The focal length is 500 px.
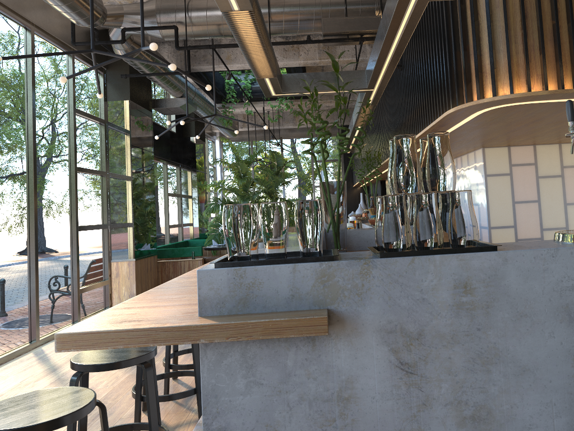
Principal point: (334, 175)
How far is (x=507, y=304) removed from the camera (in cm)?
164

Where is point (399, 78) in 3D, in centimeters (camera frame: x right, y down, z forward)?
(79, -117, 599)

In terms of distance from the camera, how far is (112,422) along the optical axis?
3.42 m

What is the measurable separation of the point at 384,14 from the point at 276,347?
1890 mm

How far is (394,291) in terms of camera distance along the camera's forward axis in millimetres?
1637

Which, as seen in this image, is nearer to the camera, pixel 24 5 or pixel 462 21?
pixel 462 21

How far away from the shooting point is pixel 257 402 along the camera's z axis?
160cm

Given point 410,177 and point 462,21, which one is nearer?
point 410,177

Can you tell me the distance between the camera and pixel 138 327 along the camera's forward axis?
4.95ft

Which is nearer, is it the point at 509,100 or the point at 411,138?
the point at 411,138

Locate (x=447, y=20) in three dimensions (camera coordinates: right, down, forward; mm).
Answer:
(849, -1172, 3762)

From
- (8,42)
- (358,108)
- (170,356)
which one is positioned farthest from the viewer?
(8,42)

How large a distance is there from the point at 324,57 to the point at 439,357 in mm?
7616

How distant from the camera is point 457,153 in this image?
680 cm

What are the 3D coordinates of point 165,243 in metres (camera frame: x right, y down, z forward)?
(-3.60, 1.44, 10.60)

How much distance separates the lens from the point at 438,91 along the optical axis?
13.6 feet

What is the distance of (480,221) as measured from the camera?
6.49 meters

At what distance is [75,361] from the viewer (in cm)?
245

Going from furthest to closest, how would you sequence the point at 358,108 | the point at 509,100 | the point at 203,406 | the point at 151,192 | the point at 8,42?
1. the point at 151,192
2. the point at 8,42
3. the point at 358,108
4. the point at 509,100
5. the point at 203,406

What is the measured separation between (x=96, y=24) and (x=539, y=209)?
18.5ft

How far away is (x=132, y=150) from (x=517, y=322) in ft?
24.1

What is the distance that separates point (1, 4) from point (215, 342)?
18.0 ft

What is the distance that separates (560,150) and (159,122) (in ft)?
25.5
